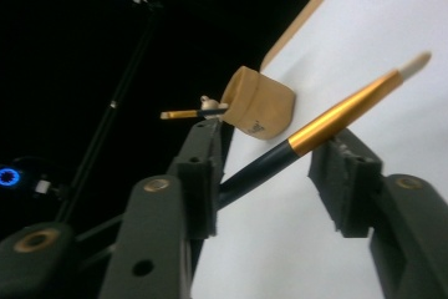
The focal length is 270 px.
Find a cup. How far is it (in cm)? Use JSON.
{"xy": [259, 109], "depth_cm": 31.9}
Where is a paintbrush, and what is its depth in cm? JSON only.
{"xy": [347, 105], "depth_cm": 9.2}
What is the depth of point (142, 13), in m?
1.084
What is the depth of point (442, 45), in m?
0.167
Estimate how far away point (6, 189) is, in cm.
88.9
